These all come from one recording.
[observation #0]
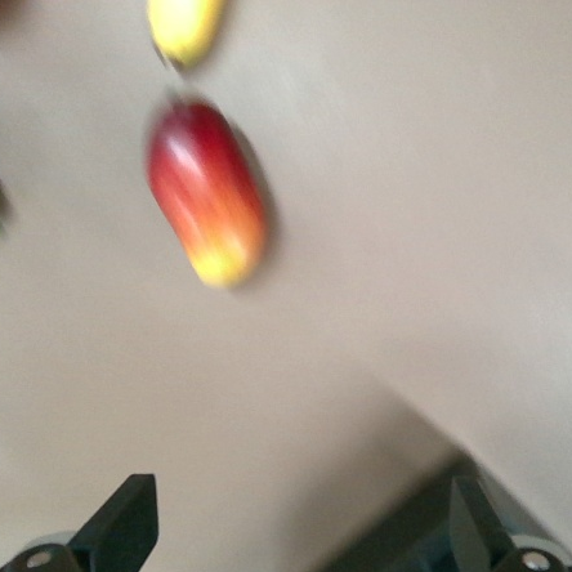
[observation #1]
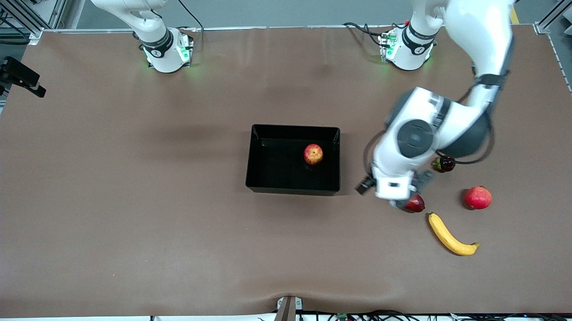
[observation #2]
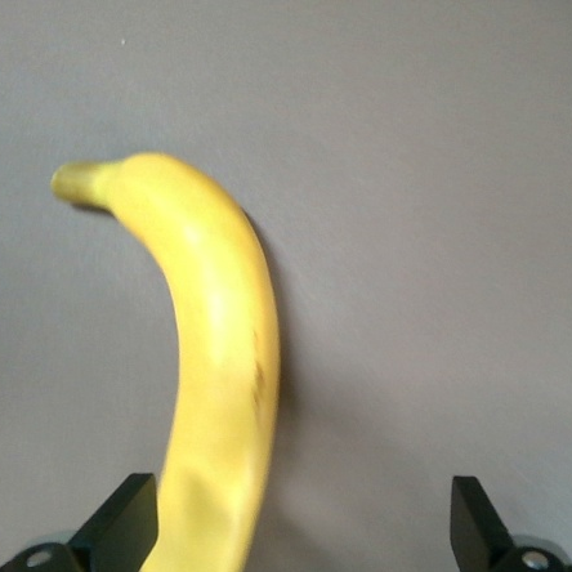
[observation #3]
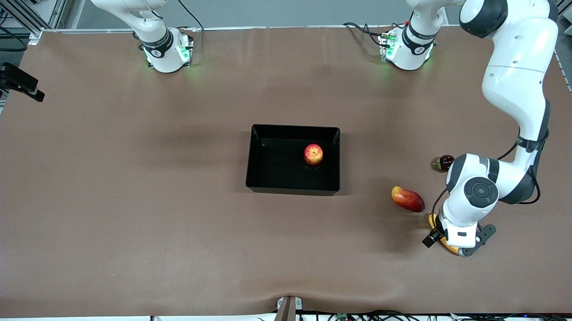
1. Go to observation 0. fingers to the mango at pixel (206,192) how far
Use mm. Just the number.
218
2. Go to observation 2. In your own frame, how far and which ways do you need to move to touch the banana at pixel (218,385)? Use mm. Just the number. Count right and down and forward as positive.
(-30, -37, +9)
